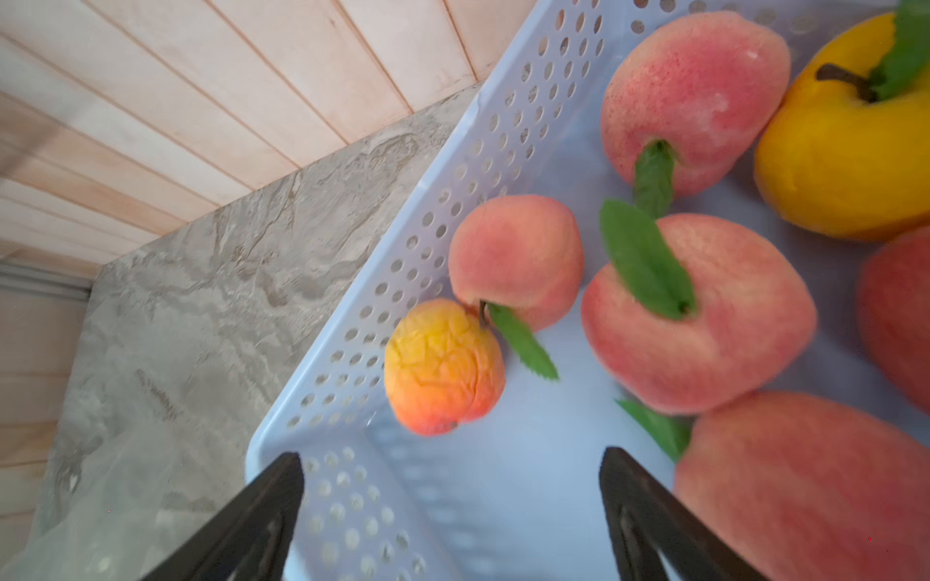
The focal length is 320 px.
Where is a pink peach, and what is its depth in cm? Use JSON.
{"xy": [699, 85], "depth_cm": 13.0}
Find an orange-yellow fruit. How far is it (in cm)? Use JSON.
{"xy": [443, 359], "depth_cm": 16.2}
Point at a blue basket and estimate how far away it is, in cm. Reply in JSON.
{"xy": [479, 503], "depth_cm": 19.7}
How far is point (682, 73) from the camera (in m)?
0.13
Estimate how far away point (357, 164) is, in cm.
32.0
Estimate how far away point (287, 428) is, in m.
0.19
